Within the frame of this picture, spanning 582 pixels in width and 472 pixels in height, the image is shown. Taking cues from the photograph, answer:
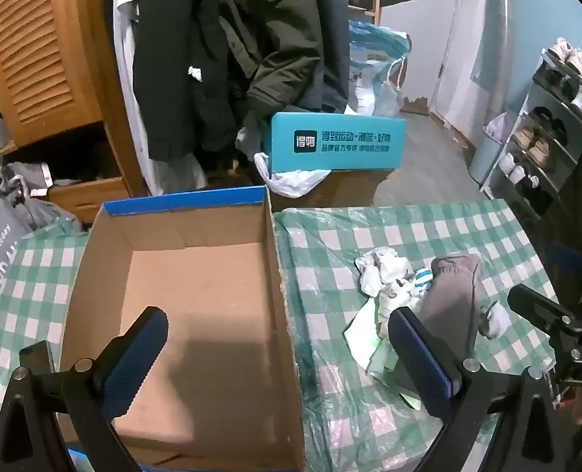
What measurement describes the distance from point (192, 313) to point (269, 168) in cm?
37.3

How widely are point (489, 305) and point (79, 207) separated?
117.9cm

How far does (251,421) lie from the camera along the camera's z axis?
24.6 cm

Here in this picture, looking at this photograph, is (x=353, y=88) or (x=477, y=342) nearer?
(x=477, y=342)

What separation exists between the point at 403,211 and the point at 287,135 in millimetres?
284

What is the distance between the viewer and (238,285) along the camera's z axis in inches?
13.91

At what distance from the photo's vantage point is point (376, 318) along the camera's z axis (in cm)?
34.2

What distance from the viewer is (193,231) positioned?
354 mm

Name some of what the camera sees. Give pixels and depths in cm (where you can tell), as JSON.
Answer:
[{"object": "green checked tablecloth", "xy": [430, 234], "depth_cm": 44.7}, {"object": "wooden wardrobe", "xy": [40, 48]}, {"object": "open blue shoebox", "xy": [186, 286], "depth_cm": 34.6}, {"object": "shoe rack", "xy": [547, 130]}]

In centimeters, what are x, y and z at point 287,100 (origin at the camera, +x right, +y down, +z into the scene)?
(-0.4, -28.3, 50.3)

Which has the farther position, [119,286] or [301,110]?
[301,110]

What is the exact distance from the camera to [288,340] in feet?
0.694

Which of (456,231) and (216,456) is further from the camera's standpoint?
(456,231)

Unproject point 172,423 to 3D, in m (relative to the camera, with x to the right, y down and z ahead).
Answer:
(-0.135, 0.222, 0.232)

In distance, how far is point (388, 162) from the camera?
0.636m

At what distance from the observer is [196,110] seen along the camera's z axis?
0.528 m

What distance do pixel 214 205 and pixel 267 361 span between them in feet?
0.667

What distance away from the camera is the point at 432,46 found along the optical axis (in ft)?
4.110
